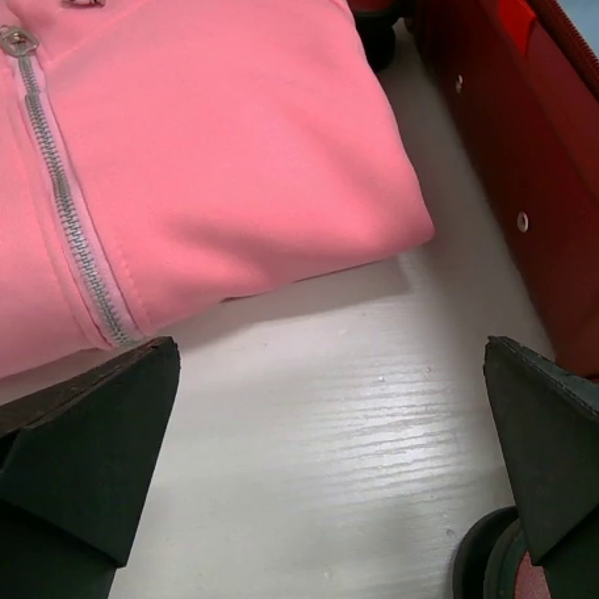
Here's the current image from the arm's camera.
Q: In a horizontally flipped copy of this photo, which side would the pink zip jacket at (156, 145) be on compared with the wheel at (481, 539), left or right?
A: right
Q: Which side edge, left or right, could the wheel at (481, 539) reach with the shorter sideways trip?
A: right
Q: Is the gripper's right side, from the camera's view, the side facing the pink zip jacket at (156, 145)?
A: no
